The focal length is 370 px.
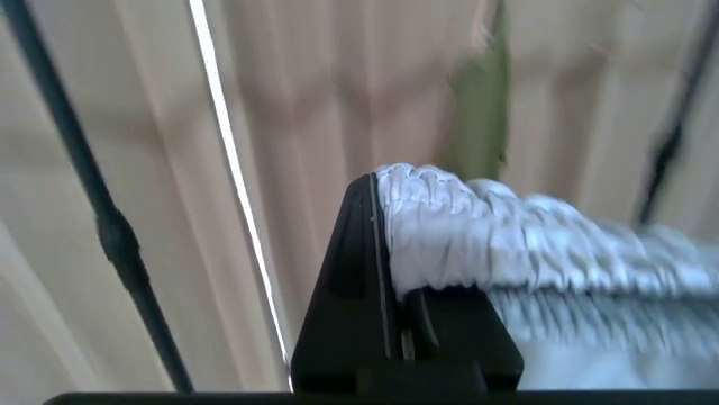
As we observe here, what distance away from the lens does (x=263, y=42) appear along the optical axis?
1.459ft

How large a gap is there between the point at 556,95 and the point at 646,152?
0.23m

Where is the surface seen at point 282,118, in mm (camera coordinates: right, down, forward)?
(-99, -112, 489)

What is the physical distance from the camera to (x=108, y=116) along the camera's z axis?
0.45 metres

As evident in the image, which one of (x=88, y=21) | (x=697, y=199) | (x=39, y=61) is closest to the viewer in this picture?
(x=39, y=61)

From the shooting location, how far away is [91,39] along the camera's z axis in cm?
41.1

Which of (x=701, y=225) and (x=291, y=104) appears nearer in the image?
(x=291, y=104)

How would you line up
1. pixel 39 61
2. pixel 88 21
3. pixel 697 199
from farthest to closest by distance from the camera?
pixel 697 199 → pixel 88 21 → pixel 39 61

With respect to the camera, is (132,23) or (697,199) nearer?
(132,23)

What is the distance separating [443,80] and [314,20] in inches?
7.63

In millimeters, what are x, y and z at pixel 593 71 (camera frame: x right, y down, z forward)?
(358, -198, 548)

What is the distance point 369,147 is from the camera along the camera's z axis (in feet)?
1.75

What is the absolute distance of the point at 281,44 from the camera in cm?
44.9

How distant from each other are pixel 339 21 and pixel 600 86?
1.359 feet

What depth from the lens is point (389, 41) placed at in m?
0.47

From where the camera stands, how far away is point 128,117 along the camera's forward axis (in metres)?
0.45

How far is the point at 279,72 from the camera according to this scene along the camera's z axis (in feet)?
1.52

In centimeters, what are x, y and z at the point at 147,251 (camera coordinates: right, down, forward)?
(-31.3, 7.3, 54.7)

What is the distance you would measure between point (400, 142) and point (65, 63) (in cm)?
42.7

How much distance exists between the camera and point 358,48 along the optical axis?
18.58 inches

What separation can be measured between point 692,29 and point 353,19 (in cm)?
51.0

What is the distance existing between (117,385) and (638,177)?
3.310ft

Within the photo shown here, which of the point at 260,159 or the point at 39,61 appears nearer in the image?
the point at 39,61
